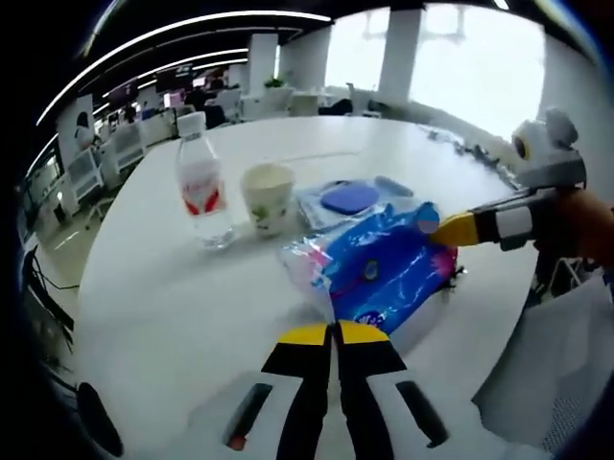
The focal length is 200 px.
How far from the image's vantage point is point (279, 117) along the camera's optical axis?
2.098 metres

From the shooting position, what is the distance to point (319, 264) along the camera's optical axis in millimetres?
134

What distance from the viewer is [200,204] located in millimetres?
195

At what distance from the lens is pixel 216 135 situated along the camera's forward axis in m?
0.676

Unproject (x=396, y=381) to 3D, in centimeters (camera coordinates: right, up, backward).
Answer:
(2.5, -5.2, -5.7)

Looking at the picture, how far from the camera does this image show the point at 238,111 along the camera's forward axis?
228.1cm

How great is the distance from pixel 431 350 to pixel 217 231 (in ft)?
0.948

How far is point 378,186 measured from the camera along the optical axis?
1.300ft

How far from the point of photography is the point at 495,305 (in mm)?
213

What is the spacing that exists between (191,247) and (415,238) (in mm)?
286

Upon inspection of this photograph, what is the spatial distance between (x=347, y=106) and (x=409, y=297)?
2.579 meters

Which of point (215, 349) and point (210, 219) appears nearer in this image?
point (215, 349)

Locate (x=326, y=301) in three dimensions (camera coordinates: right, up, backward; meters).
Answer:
(0.000, -0.040, -0.121)

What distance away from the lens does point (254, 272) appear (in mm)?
232

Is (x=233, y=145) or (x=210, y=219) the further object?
(x=233, y=145)

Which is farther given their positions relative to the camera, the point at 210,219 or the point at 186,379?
the point at 210,219

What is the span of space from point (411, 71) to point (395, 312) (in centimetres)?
307.0

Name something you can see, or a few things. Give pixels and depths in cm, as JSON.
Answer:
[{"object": "broad white round worktop", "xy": [192, 287], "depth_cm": 20.2}, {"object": "red label", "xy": [201, 182], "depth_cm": 18.3}, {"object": "white paper cup", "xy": [266, 195], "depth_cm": 22.9}]
